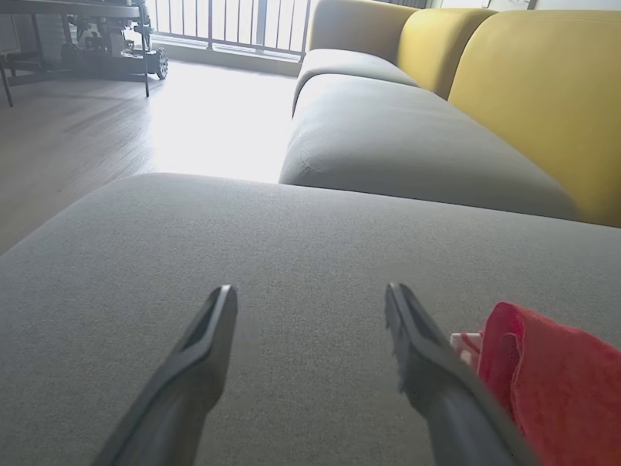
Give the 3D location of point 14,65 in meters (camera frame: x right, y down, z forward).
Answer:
(-1.867, -1.062, 2.377)

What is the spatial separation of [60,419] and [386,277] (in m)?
0.245

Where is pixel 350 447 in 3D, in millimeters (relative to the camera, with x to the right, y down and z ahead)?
(22, 116, 194)

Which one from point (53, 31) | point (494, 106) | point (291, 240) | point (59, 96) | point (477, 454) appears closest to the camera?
point (477, 454)

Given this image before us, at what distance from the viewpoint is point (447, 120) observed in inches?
40.33

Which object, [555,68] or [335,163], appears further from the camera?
[555,68]

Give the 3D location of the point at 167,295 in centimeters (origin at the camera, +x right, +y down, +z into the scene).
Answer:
(-10.6, 4.6, 27.5)

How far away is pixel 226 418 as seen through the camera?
199 millimetres

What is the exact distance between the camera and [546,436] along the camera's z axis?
17.1 cm

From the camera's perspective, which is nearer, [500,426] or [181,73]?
[500,426]

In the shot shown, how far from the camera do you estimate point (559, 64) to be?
917mm

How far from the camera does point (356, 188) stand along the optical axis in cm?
67.5

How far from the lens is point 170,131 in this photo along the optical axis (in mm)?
1821

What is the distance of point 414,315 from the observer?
3.54 inches

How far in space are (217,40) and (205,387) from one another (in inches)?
167.79

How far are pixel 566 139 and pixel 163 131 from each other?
1.609 m

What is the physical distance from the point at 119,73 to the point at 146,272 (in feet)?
9.264

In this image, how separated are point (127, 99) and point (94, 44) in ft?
2.834

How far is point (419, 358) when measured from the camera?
0.076 metres

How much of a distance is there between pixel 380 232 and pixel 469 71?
1.321m

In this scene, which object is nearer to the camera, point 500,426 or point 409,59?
point 500,426

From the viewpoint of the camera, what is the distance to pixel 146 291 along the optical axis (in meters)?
0.277

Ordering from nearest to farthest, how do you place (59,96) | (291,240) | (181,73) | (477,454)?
1. (477,454)
2. (291,240)
3. (59,96)
4. (181,73)
